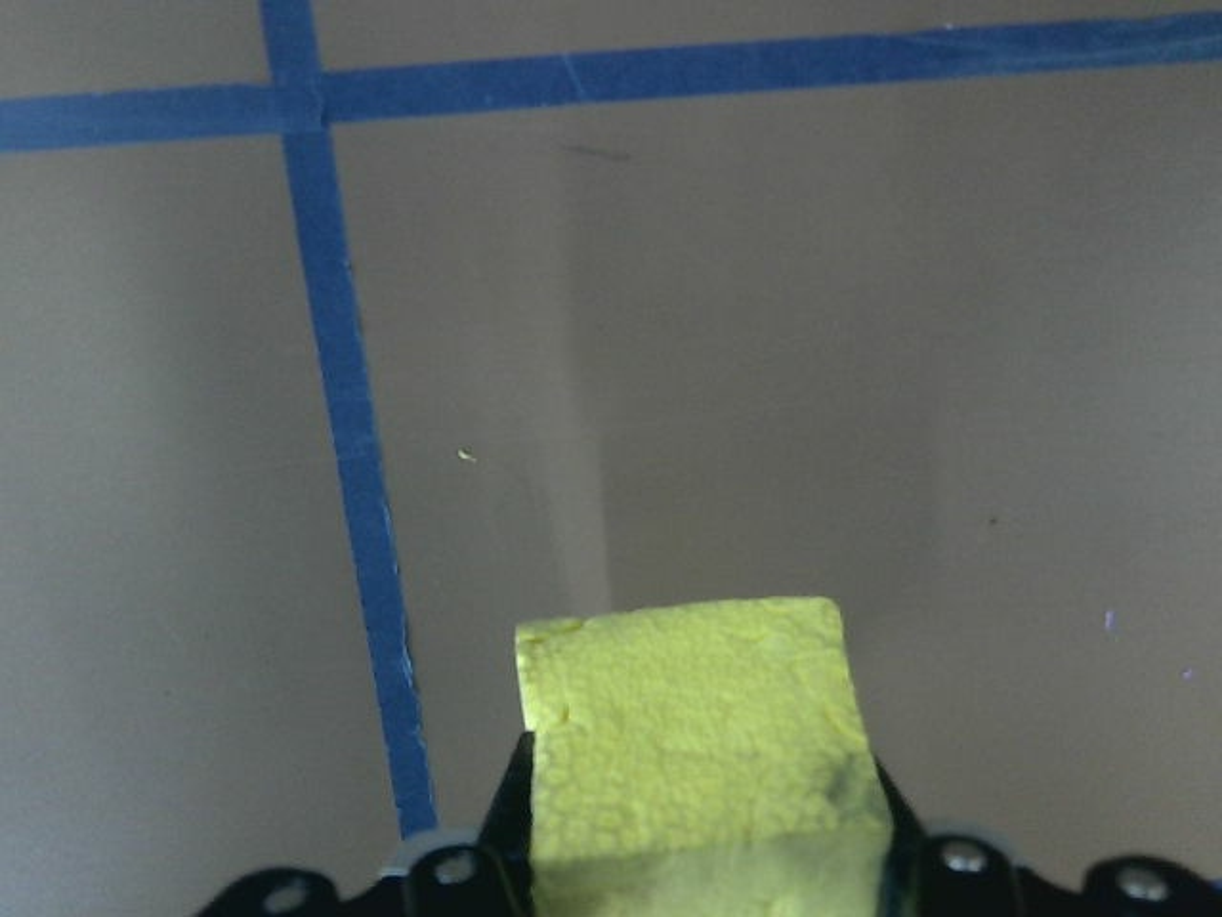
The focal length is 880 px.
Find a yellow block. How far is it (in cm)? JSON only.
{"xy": [707, 778], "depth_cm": 13.0}
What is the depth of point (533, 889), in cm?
12.2
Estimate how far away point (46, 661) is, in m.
0.213
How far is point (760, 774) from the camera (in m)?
0.130
